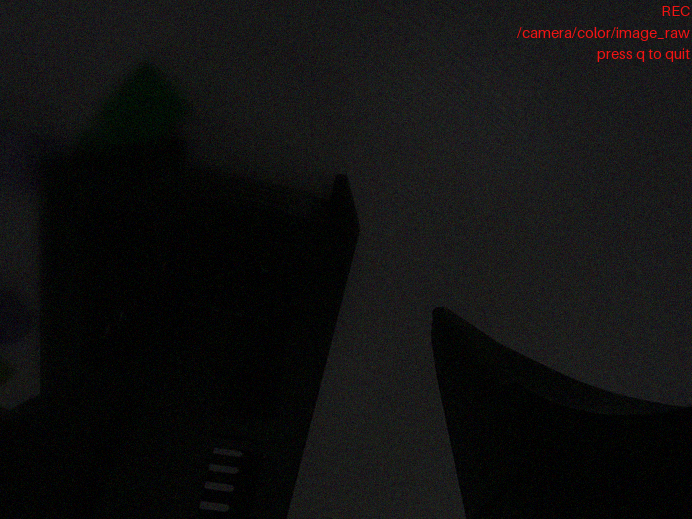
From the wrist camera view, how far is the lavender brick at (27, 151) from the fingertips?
Around 20.3 centimeters, I'd say.
